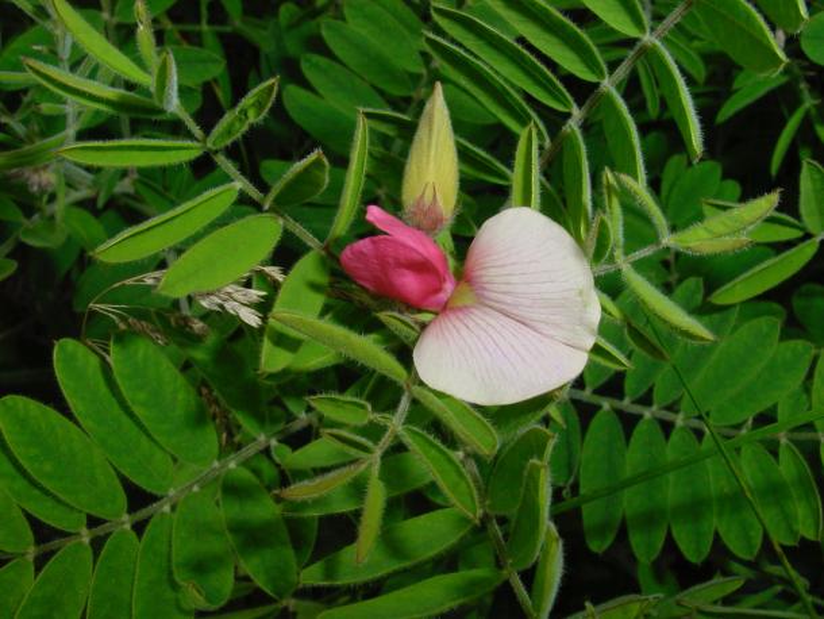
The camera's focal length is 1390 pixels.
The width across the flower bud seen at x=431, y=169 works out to 0.006 m.
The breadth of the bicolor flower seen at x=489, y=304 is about 0.022 m.
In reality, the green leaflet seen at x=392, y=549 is 0.006 m wide.
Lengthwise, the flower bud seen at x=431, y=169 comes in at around 0.018 m.
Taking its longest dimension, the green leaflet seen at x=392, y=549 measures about 0.023 m.
